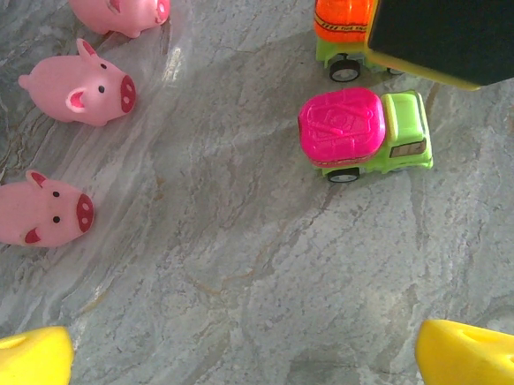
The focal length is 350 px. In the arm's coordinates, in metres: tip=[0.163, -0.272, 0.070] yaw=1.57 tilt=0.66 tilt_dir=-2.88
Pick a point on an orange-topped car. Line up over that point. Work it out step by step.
Orange-topped car: pixel (340, 19)
Where the gripper would land: (266, 318)
Gap right in the picture ~ 0.033 m
Gap up in the picture ~ 0.109 m
Picture right, in the arm's axes = (cos(yaw), sin(yaw)) = (cos(1.57), sin(1.57)) = (0.001, 1.000)
Picture up, in the arm's axes = (-sin(yaw), cos(yaw)) = (-1.000, 0.001)
Move = gap right * picture right + gap up * picture up = 0.033 * (0.001, 1.000) + 0.109 * (-1.000, 0.001) = (-0.109, 0.033) m
Goal = tip + move = (0.163, -0.272) + (-0.109, 0.033) = (0.054, -0.239) m
Distance to move = sqrt((-0.109)**2 + 0.033**2) = 0.114 m
Lined up before the move (within 0.02 m)? 0.114 >= 0.02, so no
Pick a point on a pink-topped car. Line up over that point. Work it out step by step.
Pink-topped car: pixel (356, 132)
Where the gripper would land: (266, 318)
Gap right in the picture ~ 0.036 m
Gap up in the picture ~ 0.065 m
Picture right, in the arm's axes = (cos(yaw), sin(yaw)) = (cos(1.57), sin(1.57)) = (0.001, 1.000)
Picture up, in the arm's axes = (-sin(yaw), cos(yaw)) = (-1.000, 0.001)
Move = gap right * picture right + gap up * picture up = 0.036 * (0.001, 1.000) + 0.065 * (-1.000, 0.001) = (-0.065, 0.036) m
Goal = tip + move = (0.163, -0.272) + (-0.065, 0.036) = (0.098, -0.236) m
Distance to move = sqrt((-0.065)**2 + 0.036**2) = 0.074 m
Lined up before the move (within 0.02 m)? 0.074 >= 0.02, so no
